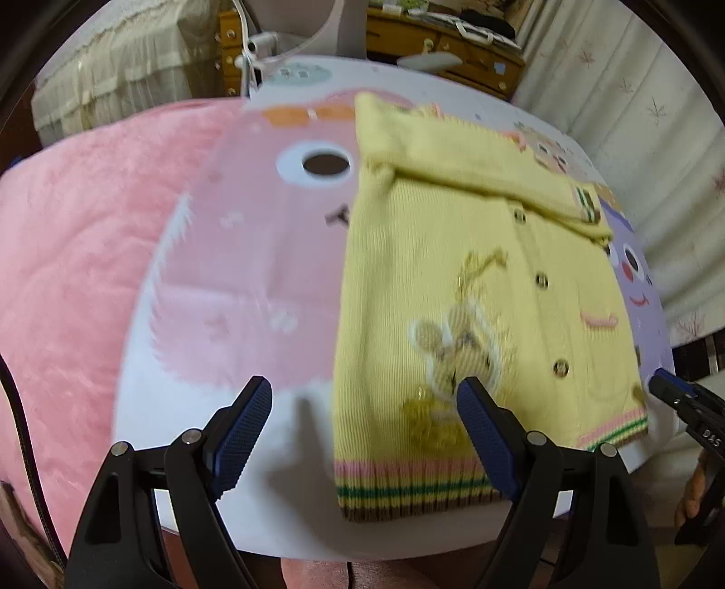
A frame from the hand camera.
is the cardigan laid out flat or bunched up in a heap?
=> laid out flat
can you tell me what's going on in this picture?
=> a yellow knit cardigan is laid out on a cartoon-print table surface between gripper jaws, with a fluffy pink blanket on the left and a pale curtain on the right.
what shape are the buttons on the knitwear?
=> round
Give the depth of the spot at pixel (340, 408) relative to the camera. In cm, please.
=> 13.6 centimetres.
depth of the cartoon-print mat at pixel (254, 253)
In cm, please.
=> 17.8 centimetres.
What's the length of the vector from the cartoon-print mat at pixel (254, 253) to the yellow knit cardigan at pixel (490, 290) (cm)?
=> 16.8 centimetres.
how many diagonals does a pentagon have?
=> five
How far does the yellow knit cardigan at pixel (490, 290) lie from the point of view of this shot (cm)?
=> 18.6 centimetres.
